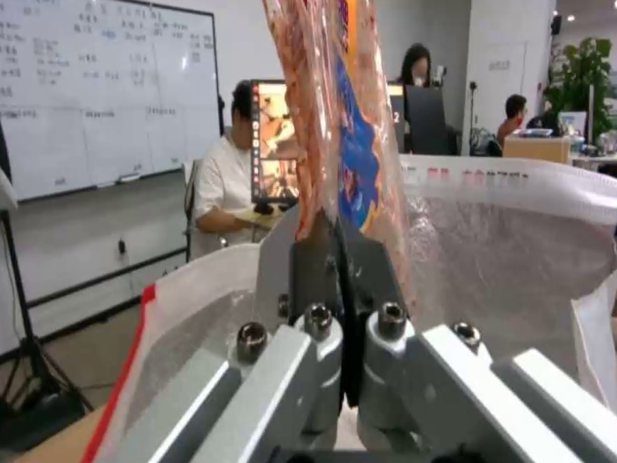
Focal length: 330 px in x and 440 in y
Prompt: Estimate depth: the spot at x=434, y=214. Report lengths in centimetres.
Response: 30.4 centimetres

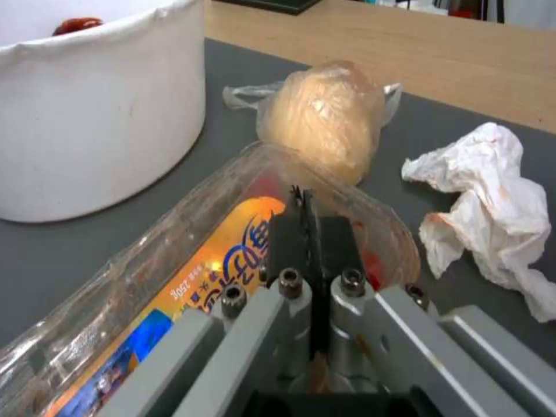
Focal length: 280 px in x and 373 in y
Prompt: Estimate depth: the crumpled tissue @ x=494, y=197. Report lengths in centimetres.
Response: 15.5 centimetres

